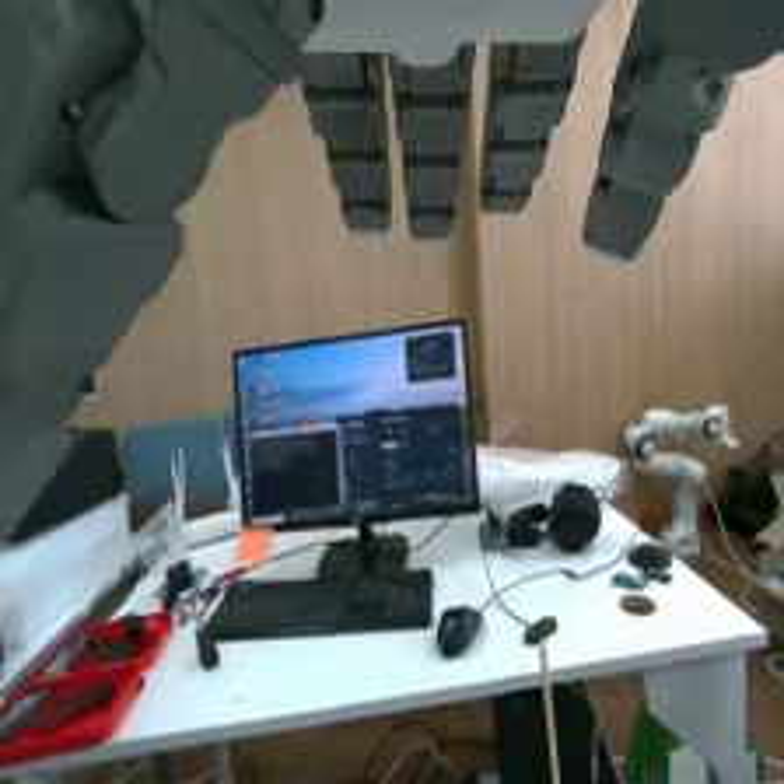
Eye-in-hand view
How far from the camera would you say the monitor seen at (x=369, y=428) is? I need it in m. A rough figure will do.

1.08m.

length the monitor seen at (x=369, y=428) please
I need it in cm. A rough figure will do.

53cm.

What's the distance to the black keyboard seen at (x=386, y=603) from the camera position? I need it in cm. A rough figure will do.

92cm.

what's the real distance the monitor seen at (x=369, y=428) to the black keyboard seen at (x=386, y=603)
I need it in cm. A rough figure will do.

30cm.

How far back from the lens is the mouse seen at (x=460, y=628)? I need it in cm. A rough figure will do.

79cm.

